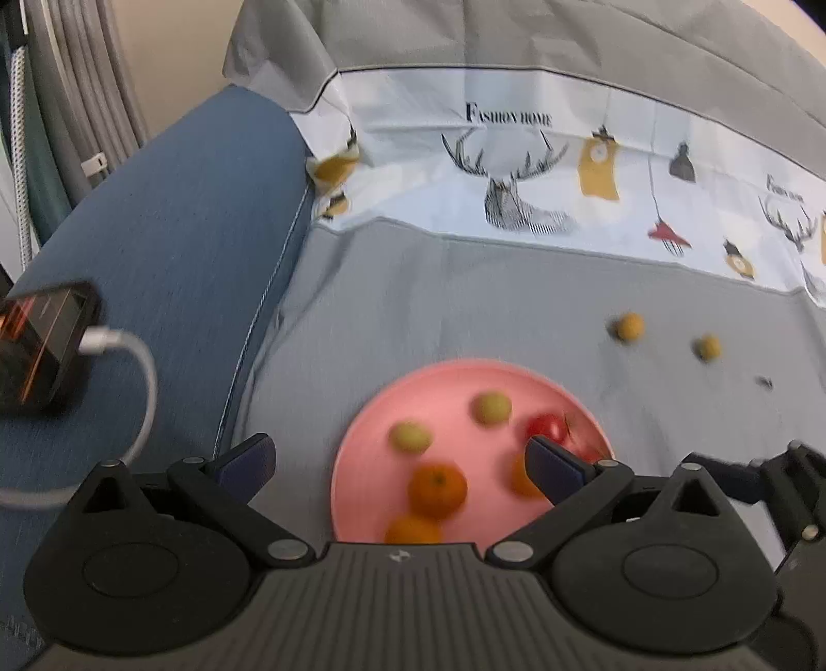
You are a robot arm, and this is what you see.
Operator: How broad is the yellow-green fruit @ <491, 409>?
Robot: 3.0 centimeters
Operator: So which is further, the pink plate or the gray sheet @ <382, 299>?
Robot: the gray sheet
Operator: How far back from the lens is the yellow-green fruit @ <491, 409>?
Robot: 27.5 centimeters
